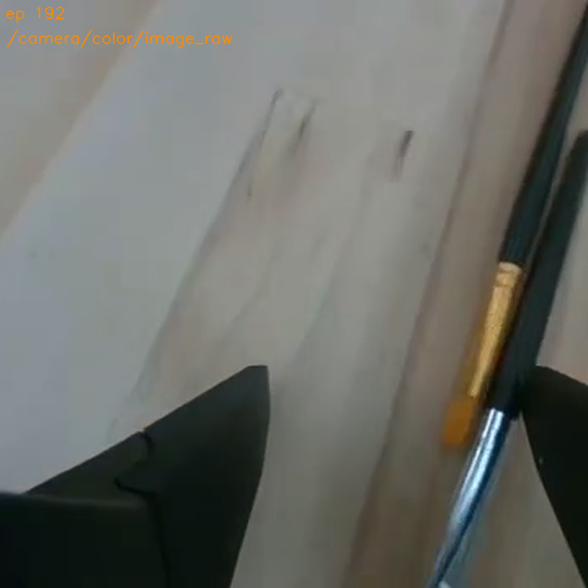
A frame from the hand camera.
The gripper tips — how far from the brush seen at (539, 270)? Around 46 millimeters to the brush seen at (539, 270).
